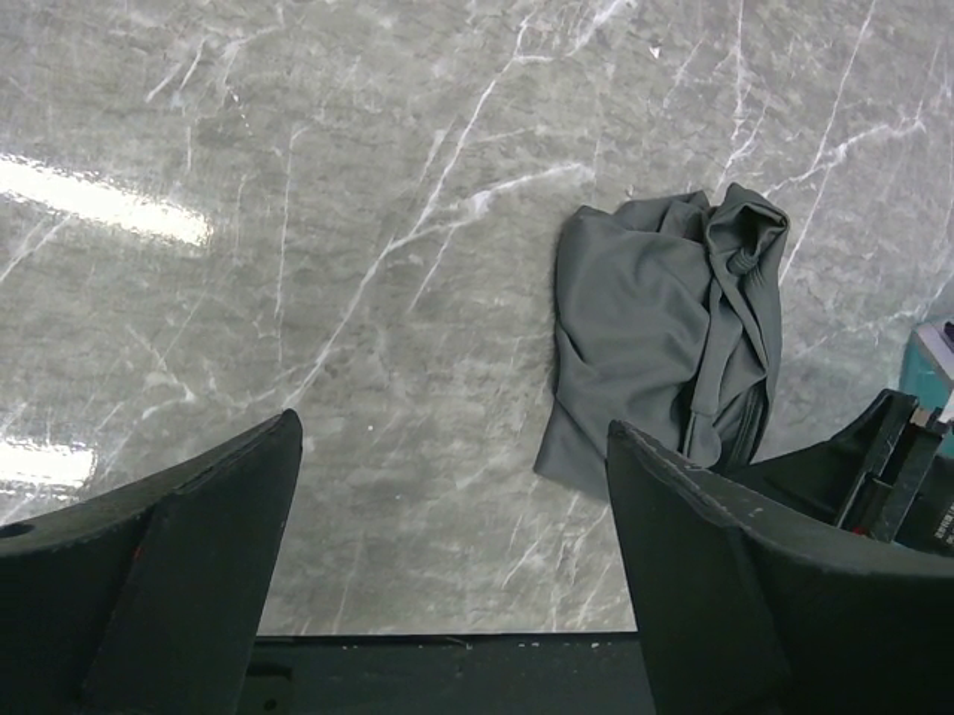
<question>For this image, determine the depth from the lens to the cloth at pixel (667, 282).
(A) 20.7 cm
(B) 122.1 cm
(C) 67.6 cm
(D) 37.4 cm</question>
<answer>(D) 37.4 cm</answer>
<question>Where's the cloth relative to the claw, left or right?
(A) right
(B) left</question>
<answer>(A) right</answer>
